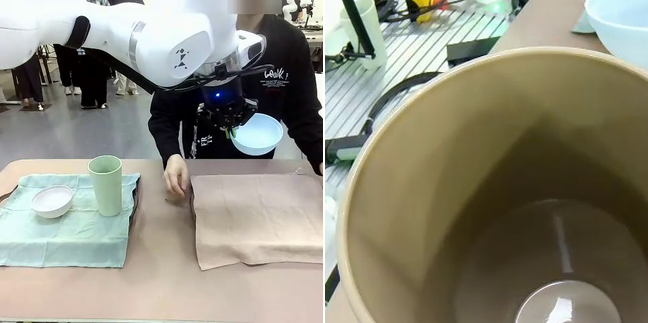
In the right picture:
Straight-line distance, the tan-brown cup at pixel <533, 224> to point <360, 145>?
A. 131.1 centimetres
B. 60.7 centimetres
B
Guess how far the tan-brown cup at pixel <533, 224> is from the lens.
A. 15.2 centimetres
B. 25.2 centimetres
A
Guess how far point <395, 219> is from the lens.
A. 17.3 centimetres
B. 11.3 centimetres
B
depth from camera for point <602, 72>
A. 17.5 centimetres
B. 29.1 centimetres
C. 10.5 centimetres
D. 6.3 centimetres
C
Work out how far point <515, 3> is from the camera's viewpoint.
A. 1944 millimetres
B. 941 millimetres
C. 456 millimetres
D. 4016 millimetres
B
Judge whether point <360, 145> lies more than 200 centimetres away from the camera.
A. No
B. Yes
A
